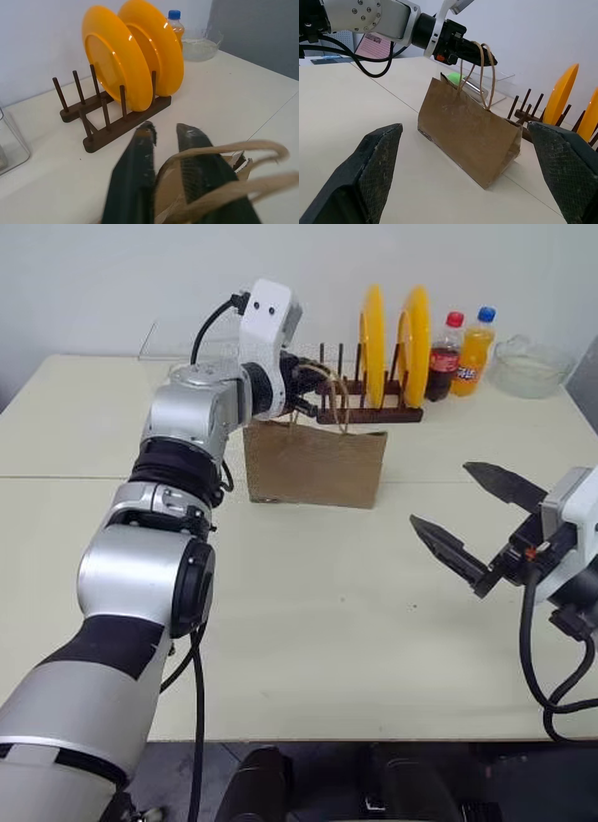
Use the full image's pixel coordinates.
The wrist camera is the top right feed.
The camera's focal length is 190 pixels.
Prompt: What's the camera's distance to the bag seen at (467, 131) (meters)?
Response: 0.313 meters

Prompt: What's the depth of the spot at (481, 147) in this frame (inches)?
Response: 11.7 inches

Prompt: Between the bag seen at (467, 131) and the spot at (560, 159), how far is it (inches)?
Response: 9.4 inches

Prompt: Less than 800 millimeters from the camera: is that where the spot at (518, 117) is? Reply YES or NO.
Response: YES

